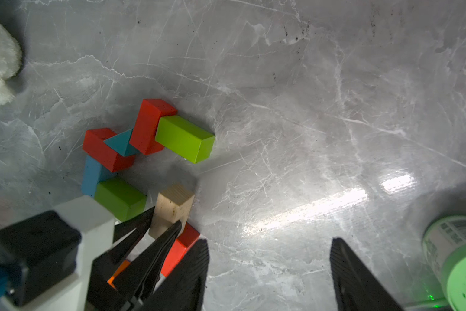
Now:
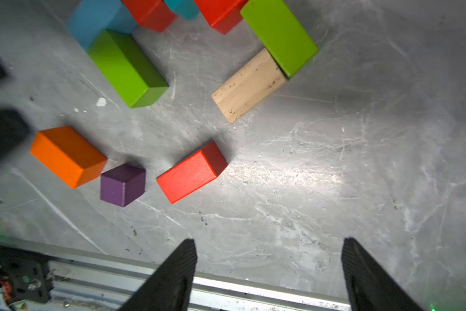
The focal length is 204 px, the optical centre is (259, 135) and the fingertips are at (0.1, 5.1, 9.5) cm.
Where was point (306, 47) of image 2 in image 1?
[194, 142]
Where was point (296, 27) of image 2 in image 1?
[184, 134]
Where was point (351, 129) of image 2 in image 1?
[261, 171]
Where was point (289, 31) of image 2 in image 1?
[182, 137]
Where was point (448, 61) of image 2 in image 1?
[294, 97]
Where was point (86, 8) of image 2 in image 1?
[86, 175]
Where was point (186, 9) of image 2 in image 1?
[131, 151]
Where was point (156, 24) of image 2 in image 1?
[124, 164]
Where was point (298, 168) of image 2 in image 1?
[243, 215]
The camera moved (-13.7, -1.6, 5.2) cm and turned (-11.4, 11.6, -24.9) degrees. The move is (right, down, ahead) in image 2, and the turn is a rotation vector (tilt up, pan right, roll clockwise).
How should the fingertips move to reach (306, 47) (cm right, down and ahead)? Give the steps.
In image 1: (194, 142)
Lens distortion: small
Corrected for the turn = (194, 142) rotated by (11.4, -11.6, 24.9) degrees = (156, 60)
Disparity in x = 156 − 306 = -150 px
Pixels from centre = 156 − 259 = -103 px
Depth = (focal length × move right − pixels from centre × move ahead) / disparity = (204 × (-13.7) − (-103) × 5.2) / (-150) = (-2794.8 − (-535.6)) / (-150) = -2259.2 / (-150) = 15.1 cm
Right of the camera ≈ 3.5 cm
Down from the camera ≈ -6.1 cm
From the fingertips = (right, down, depth) − fingertips = (3.5, -6.1, 15.1) − (0.1, 5.1, 9.5) = (3.4, -11.2, 5.6) cm
Between the fingers? no
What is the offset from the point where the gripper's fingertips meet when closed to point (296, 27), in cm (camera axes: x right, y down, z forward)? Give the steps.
In image 1: (184, 134)
Lens distortion: small
Corrected for the turn = (184, 134) rotated by (11.4, -11.6, 24.9) degrees = (148, 46)
Disparity in x = 148 − 296 = -148 px
Pixels from centre = 148 − 259 = -111 px
Depth = (focal length × move right − pixels from centre × move ahead) / disparity = (204 × (-13.7) − (-111) × 5.2) / (-148) = (-2794.8 − (-577.2)) / (-148) = -2217.6 / (-148) = 15.0 cm
Right of the camera ≈ 2.7 cm
Down from the camera ≈ -7.4 cm
From the fingertips = (right, down, depth) − fingertips = (2.7, -7.4, 15.0) − (0.1, 5.1, 9.5) = (2.6, -12.5, 5.5) cm
Between the fingers? no
